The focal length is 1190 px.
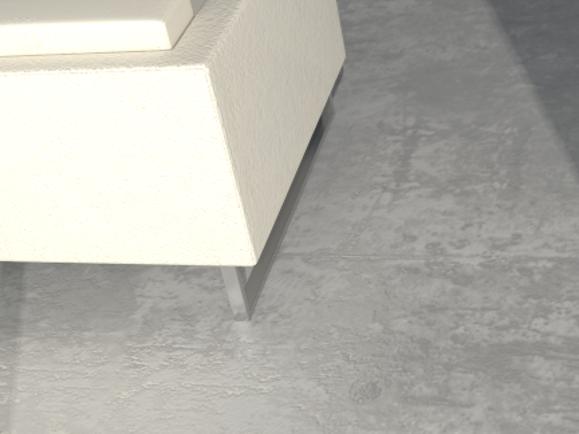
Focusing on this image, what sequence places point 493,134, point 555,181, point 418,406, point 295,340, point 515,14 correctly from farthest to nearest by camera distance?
point 515,14 → point 493,134 → point 555,181 → point 295,340 → point 418,406

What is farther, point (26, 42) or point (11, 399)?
point (11, 399)

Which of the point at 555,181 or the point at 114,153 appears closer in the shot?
the point at 114,153

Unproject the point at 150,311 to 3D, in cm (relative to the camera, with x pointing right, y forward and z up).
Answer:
(-28, 245, -19)

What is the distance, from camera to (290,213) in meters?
2.61

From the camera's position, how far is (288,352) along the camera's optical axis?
2.27m

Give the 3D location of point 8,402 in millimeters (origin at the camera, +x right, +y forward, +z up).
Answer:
(-541, 2306, -358)

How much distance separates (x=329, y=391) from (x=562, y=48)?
1282mm

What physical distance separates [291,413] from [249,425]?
0.08m

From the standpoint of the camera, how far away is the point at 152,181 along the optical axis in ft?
7.16

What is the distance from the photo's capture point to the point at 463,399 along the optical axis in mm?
2089

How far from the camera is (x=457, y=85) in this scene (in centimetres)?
295

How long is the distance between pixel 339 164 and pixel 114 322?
0.67 metres

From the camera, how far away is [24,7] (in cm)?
217

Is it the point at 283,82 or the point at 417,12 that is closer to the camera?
the point at 283,82

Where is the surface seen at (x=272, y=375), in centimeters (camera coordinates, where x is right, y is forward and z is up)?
(-3, 223, -30)

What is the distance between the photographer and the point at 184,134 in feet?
6.88

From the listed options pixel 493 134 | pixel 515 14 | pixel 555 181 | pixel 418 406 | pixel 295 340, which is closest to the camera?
pixel 418 406

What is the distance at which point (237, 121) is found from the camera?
2.15 m

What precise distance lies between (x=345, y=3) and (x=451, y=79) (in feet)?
1.93

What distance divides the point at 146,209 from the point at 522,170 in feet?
2.86

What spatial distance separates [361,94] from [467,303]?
0.87 meters

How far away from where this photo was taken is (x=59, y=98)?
2121 mm
